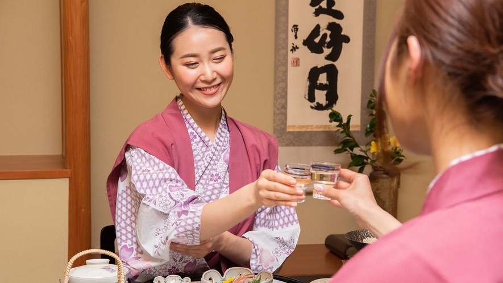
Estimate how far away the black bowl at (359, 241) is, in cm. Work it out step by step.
Endpoints: (351, 244), (368, 231)
Real size ≈ 8.2 cm
Apparent size = sqrt((368 - 351)^2 + (244 - 231)^2) = 21 px
Focal length ≈ 490 px
Depth = focal length * real size / apparent size = 490 * 8.2 / 21 = 191.3 cm
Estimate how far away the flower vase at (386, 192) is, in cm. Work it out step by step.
Endpoints: (399, 172), (395, 217)
Real size ≈ 27.6 cm
Apparent size = sqrt((399 - 395)^2 + (217 - 172)^2) = 45 px
Depth = focal length * real size / apparent size = 490 * 27.6 / 45 = 300.5 cm
